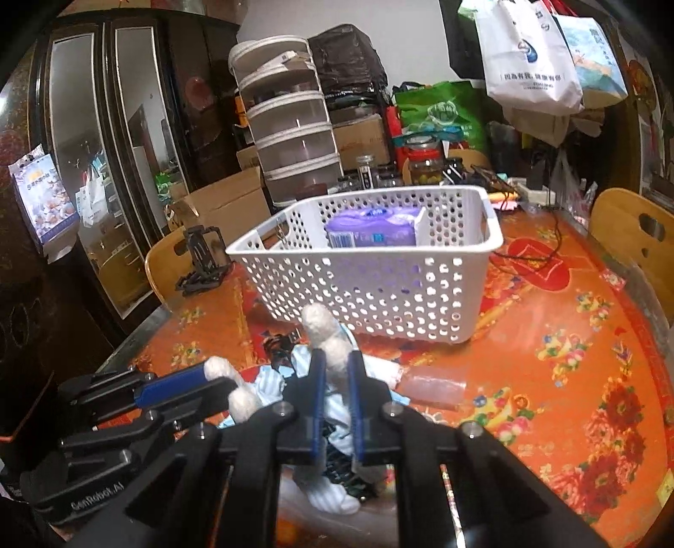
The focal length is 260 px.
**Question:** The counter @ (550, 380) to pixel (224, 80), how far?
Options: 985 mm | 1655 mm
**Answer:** 1655 mm

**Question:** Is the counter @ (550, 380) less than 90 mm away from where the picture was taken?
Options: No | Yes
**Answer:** No

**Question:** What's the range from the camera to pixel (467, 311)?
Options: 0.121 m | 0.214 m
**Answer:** 0.214 m

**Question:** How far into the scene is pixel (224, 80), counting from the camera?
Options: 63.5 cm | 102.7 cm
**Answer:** 102.7 cm

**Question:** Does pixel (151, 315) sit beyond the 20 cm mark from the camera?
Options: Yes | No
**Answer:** Yes

